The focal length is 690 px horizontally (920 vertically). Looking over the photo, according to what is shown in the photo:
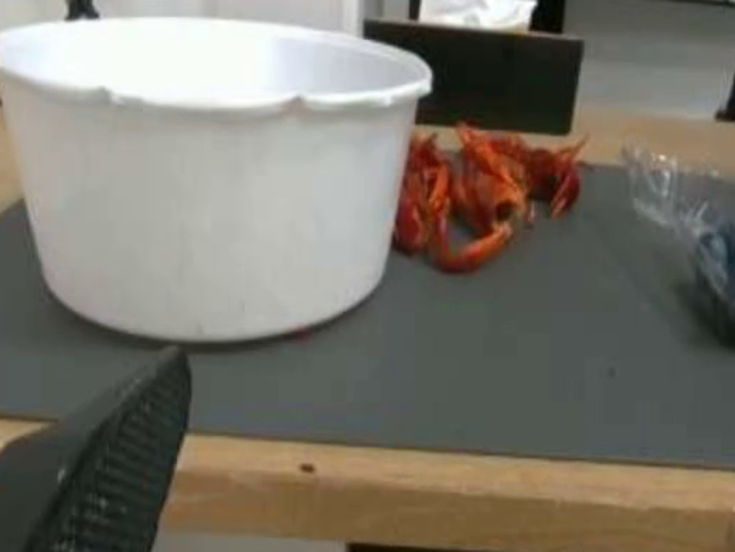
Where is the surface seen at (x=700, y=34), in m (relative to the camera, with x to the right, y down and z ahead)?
(1.326, -0.721, 2.661)

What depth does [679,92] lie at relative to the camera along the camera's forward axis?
8.989 ft

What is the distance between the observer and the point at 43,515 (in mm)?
82

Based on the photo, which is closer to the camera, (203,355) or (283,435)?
(283,435)

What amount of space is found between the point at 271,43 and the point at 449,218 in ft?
0.51

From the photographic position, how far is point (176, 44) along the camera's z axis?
470mm

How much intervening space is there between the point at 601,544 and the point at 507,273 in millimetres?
178

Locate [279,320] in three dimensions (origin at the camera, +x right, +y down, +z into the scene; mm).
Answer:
(-42, 17, 331)

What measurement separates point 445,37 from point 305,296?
0.43 meters

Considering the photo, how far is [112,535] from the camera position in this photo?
0.310ft

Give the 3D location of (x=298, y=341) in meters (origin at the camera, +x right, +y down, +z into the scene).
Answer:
(-0.034, 0.025, 0.339)

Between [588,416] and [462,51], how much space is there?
466 mm

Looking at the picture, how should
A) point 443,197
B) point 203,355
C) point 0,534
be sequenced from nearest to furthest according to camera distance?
point 0,534, point 203,355, point 443,197

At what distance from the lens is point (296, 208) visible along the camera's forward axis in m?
0.31

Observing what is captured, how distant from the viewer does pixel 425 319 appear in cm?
36.5

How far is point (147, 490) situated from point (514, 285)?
32.3 cm

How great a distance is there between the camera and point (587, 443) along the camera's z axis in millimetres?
282

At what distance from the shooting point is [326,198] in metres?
0.32

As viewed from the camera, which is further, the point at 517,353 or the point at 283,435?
the point at 517,353

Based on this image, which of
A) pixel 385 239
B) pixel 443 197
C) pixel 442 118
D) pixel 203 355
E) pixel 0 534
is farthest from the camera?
pixel 442 118

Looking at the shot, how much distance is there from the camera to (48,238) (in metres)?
0.33

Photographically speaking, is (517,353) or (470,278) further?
(470,278)

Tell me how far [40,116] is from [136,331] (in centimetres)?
8.2
